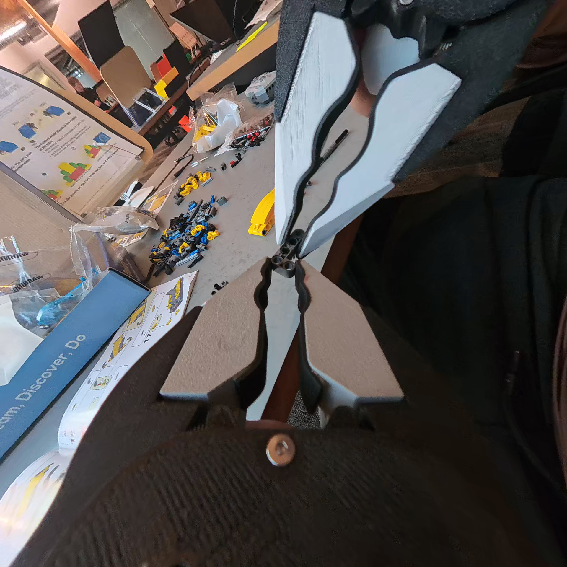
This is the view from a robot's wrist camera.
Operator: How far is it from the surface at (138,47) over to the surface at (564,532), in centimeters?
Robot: 772.7
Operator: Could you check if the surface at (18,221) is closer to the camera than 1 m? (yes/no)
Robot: Yes
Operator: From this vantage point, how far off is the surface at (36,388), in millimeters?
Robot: 274
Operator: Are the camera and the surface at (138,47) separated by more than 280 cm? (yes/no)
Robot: Yes
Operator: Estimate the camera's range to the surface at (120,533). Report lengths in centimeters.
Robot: 4.0
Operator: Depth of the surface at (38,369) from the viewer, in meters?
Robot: 0.269
